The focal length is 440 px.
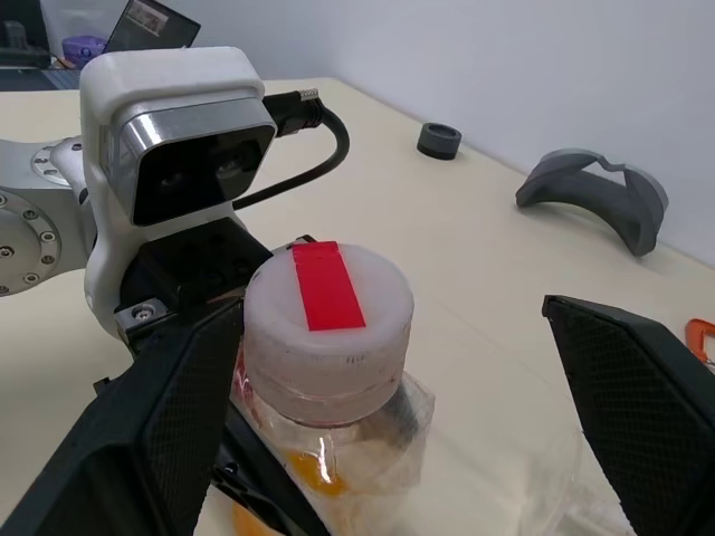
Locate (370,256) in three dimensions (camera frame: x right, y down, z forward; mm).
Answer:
(5, -3, 114)

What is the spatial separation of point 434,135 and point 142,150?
608 millimetres

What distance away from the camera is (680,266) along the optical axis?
21.54 inches

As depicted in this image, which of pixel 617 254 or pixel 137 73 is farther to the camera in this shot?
pixel 617 254

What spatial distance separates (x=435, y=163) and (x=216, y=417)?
2.028ft

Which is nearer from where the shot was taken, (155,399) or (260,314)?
(155,399)

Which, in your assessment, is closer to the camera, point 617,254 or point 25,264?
point 25,264

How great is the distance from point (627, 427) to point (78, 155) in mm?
217

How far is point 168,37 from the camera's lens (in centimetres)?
91.2

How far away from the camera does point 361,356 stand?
95mm

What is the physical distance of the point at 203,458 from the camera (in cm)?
7.4

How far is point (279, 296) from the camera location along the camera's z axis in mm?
104

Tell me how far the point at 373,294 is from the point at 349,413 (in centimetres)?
2.9

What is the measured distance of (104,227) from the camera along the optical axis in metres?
0.142

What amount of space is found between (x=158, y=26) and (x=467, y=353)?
0.965 metres

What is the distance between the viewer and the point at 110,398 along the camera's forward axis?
6.2 centimetres

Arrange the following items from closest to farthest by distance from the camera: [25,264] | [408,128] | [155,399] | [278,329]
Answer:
[155,399]
[278,329]
[25,264]
[408,128]

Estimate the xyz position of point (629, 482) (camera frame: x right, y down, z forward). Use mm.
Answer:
(46, 36, 72)

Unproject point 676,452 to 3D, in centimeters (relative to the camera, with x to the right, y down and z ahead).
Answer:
(4.6, 2.6, 6.2)

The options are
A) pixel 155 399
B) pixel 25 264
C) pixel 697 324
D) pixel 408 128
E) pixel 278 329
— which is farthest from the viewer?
pixel 408 128

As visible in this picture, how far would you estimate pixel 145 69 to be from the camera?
10.9 centimetres

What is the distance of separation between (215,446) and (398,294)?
0.052 m

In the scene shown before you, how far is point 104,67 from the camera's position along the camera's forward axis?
0.106m
